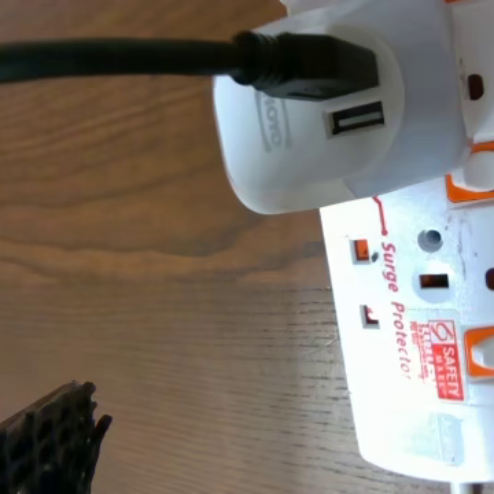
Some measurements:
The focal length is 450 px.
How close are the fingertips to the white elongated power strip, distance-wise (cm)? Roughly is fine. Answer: 7 centimeters.
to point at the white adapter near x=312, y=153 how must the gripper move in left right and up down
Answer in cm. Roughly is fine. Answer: 0 centimeters right; 5 centimeters up.
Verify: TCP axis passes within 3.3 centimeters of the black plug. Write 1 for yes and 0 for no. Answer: 0
